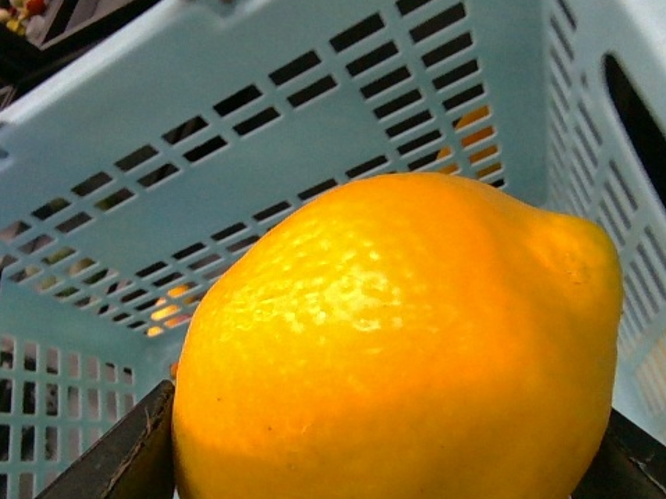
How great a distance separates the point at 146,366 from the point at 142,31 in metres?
0.252

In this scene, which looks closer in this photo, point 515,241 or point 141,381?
point 515,241

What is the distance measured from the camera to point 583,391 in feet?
0.243

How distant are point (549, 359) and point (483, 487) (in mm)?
18

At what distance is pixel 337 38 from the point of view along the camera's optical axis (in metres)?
0.235

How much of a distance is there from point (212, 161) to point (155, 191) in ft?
0.114

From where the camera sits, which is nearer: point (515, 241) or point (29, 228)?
point (515, 241)

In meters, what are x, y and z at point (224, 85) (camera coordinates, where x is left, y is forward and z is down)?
(0.045, 0.235, -0.068)

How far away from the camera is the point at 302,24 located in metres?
0.218

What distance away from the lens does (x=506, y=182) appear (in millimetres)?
316

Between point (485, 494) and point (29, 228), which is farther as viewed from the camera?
point (29, 228)

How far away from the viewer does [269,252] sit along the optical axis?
0.087 metres

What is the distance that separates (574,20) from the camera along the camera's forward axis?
18.7 centimetres

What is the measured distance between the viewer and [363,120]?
0.265 metres

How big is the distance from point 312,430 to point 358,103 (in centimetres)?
20.8

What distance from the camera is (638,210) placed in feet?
0.616

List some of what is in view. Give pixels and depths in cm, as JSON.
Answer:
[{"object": "lemon", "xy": [395, 370], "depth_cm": 6.8}, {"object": "basket", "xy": [298, 134], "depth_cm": 26.6}]

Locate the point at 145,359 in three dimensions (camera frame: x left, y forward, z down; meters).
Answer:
(0.135, 0.392, 0.079)
